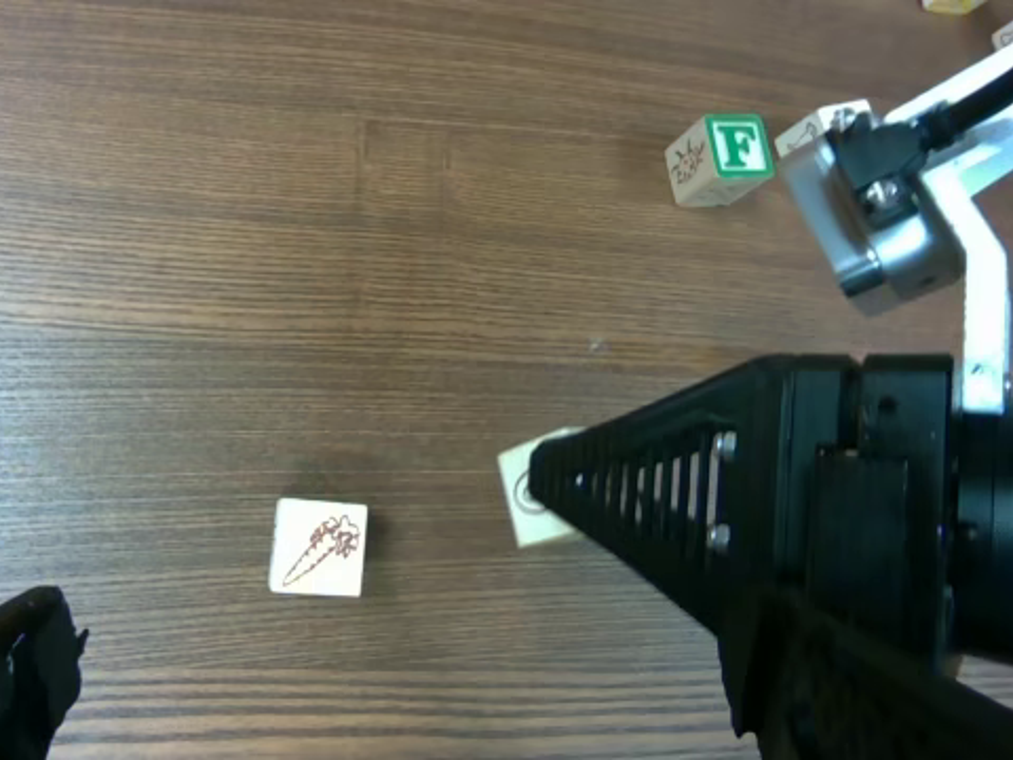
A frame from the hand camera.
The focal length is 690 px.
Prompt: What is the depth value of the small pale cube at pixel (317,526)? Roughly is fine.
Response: about 9 in

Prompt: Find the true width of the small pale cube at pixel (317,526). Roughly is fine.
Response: about 1 in

